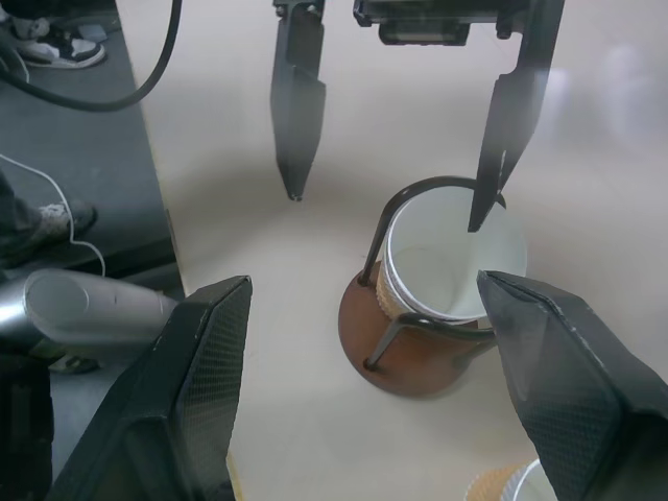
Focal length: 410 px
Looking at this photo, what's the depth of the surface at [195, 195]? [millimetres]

In camera coordinates, the surface at [195, 195] has a depth of 346 millimetres.

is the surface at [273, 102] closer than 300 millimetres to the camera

Yes

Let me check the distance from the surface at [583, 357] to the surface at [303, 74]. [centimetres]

The distance of the surface at [583, 357] from the surface at [303, 74] is about 14.1 centimetres.

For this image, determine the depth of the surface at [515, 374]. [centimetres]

The camera is separated from the surface at [515, 374] by 8.5 centimetres.

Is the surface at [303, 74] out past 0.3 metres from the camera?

No

